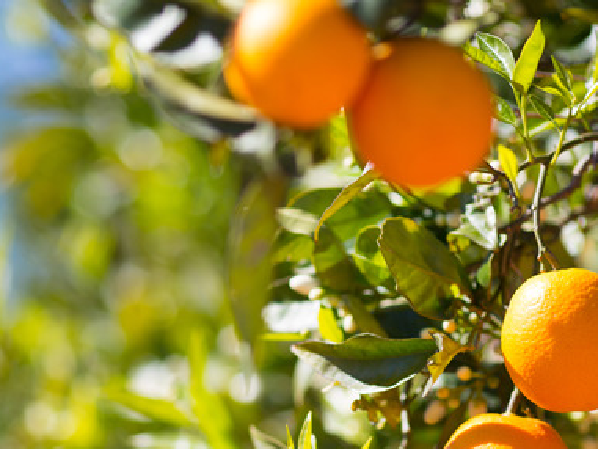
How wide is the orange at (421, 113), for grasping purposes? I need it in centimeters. roughly 6.7 cm
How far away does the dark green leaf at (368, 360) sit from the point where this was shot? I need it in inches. roughly 22.1 in
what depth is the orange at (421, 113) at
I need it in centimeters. roughly 51.6 cm
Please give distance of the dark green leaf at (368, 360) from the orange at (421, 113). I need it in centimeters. roughly 12.0 cm
